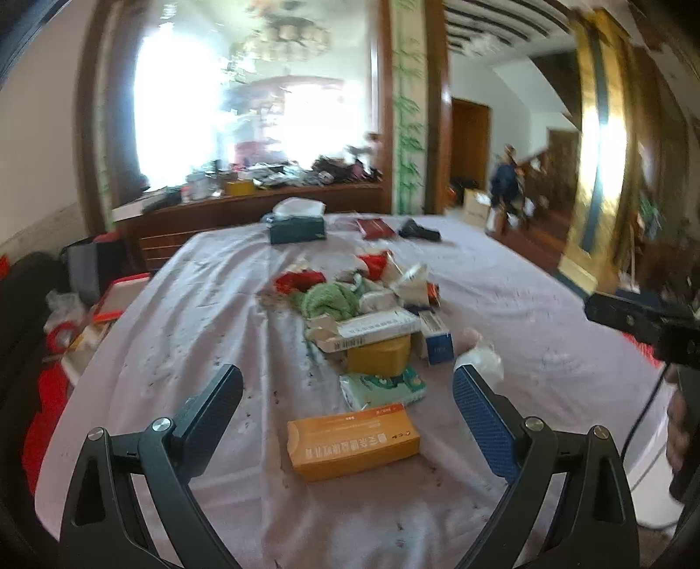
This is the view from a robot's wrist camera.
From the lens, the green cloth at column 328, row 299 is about 33.3 centimetres away.
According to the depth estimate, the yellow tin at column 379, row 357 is 26.9 centimetres from the camera.
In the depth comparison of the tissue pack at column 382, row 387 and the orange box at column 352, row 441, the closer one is the orange box.
